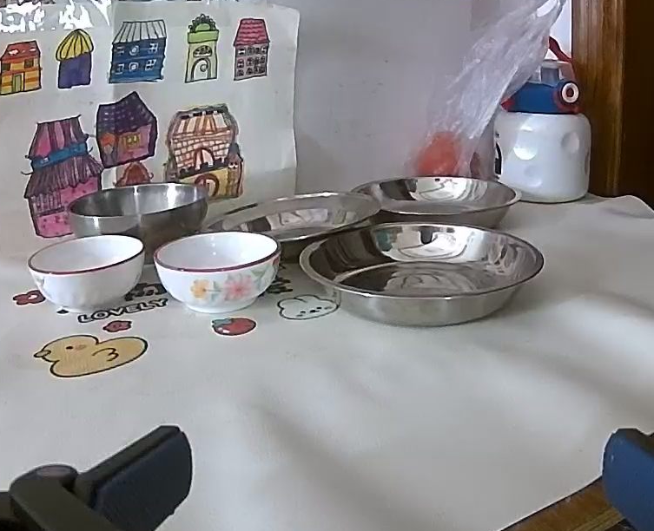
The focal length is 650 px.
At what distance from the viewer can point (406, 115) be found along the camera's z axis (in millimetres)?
727

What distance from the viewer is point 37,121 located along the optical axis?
0.554 metres

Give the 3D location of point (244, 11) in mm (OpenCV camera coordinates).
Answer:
(-87, -255, 612)

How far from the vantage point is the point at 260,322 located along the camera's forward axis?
41.4 cm

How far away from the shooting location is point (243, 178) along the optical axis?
2.172 ft

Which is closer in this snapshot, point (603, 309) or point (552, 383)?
point (552, 383)

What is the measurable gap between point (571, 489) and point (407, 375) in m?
0.122

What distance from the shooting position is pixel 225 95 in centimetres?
63.1

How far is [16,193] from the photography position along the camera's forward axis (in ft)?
1.850

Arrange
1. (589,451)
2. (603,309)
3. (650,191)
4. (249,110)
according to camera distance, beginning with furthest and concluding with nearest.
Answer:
(650,191) > (249,110) > (603,309) > (589,451)

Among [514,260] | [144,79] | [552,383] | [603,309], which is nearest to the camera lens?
[552,383]

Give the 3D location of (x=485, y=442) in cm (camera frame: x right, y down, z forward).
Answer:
(7.0, 7.9, 27.2)

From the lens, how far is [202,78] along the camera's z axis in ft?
2.020

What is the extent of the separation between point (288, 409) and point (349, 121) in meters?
0.453

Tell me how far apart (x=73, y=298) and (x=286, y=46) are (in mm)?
356

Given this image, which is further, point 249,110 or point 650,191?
point 650,191

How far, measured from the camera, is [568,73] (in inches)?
25.73

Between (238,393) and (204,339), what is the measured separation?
0.240 ft

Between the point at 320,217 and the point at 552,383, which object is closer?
the point at 552,383

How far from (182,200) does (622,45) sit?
0.518 metres

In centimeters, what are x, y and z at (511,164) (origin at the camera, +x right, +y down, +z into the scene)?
(20.2, -11.2, 68.1)

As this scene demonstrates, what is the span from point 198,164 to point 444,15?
33.7cm

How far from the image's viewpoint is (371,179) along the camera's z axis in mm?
729
